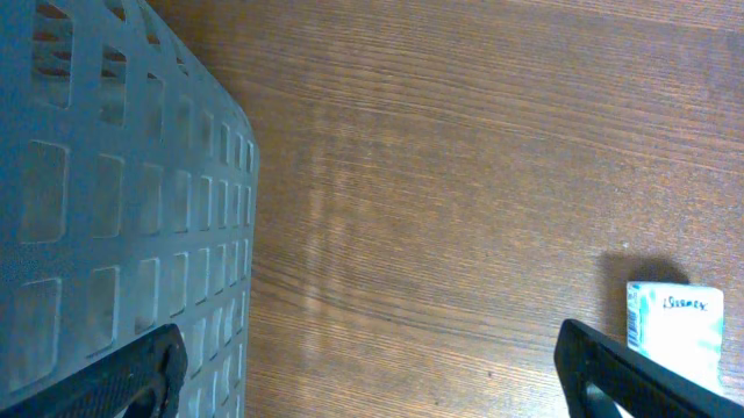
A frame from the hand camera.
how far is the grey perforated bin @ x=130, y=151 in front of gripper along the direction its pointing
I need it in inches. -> 2.2 inches
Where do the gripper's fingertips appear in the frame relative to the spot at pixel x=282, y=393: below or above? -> above
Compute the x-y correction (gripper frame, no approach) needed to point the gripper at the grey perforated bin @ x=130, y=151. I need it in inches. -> left 3.3 inches; up 1.3 inches
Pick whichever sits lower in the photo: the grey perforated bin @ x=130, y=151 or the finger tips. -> the finger tips
